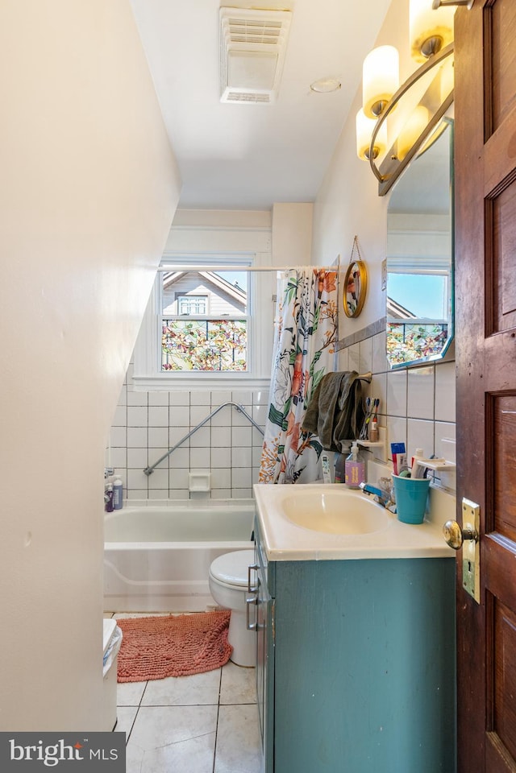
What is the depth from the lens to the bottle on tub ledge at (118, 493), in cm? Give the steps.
Opposite edges: (117, 476), (117, 510)
Actual size across the line of sight ≈ 23.1 cm
Size in pixels = 510 - 476 = 34 px
Focal length ≈ 400 px
Distance = focal length · actual size / size in pixels = 400 · 23.1 / 34 = 271.8 cm
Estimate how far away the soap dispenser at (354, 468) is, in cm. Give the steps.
Opposite edges: (354, 442), (354, 489)
Actual size across the line of sight ≈ 17.0 cm
Size in pixels = 489 - 442 = 47 px
Distance = focal length · actual size / size in pixels = 400 · 17.0 / 47 = 144.7 cm
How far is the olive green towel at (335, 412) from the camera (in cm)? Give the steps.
Opposite edges: (348, 371), (327, 451)
Actual size across the line of sight ≈ 34.3 cm
Size in pixels = √((348 - 327)² + (451 - 371)²) = 83 px
Distance = focal length · actual size / size in pixels = 400 · 34.3 / 83 = 165.3 cm
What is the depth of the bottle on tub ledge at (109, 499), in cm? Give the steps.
Opposite edges: (108, 483), (108, 512)
Actual size across the line of sight ≈ 19.9 cm
Size in pixels = 512 - 483 = 29 px
Distance = focal length · actual size / size in pixels = 400 · 19.9 / 29 = 274.5 cm
